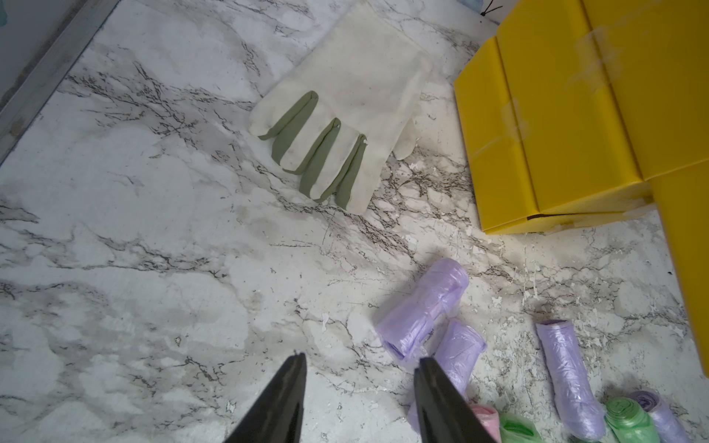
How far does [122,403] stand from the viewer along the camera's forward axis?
0.588 feet

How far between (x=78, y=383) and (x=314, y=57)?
341 mm

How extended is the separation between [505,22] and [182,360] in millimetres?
434

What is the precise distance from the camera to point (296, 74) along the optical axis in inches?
10.73

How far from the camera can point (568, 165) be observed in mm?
208

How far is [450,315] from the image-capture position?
26.7 cm

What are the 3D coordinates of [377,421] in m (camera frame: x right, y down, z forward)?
(0.018, 0.165, 0.224)

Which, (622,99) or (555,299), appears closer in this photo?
(622,99)

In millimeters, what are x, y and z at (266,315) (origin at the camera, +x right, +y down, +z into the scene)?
(-80, 74, 218)

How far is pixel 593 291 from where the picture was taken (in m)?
0.334

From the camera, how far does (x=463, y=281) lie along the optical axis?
0.247 m

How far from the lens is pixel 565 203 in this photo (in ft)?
0.690

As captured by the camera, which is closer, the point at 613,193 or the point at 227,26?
the point at 613,193

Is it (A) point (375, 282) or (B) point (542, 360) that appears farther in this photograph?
(B) point (542, 360)

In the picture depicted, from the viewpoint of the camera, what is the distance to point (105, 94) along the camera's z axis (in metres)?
0.222

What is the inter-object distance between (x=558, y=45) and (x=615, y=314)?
33.3 cm

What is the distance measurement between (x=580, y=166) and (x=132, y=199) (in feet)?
1.216

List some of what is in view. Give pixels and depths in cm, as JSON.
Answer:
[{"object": "yellow chest", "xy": [556, 127], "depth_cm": 21.9}, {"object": "glove", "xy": [357, 88], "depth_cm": 29.3}]
